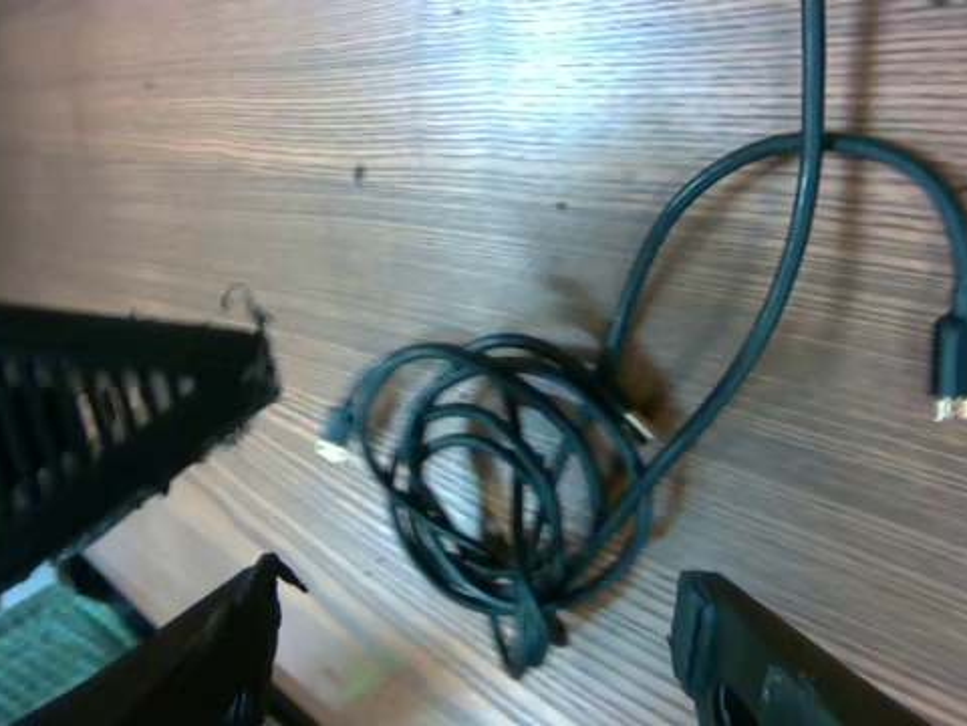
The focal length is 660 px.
Is the small plug at pixel (963, 364) positioned to the left or right of the gripper in this frame? -> right
Compute the depth of the small plug at pixel (963, 364) in camera coordinates. Measure in cm. Digits only. -> 16.5
